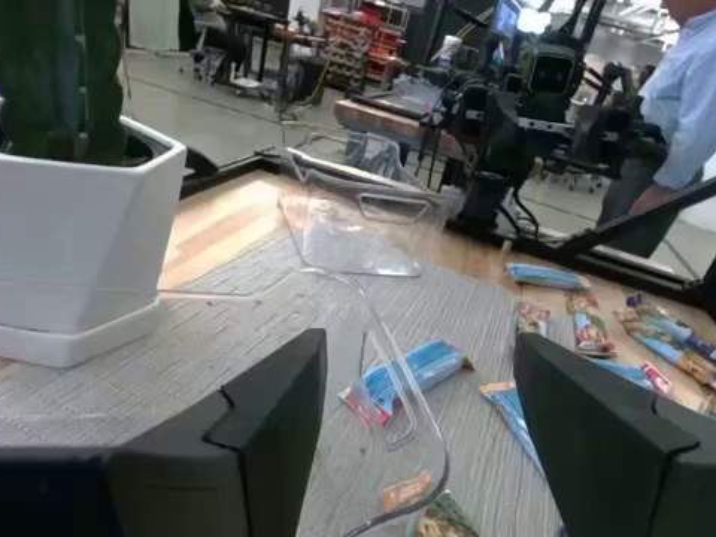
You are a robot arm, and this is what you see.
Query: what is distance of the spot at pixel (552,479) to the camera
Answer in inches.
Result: 3.5
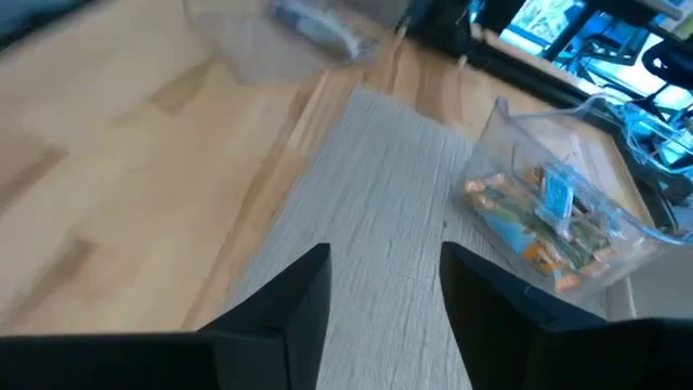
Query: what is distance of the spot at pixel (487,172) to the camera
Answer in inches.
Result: 12.9
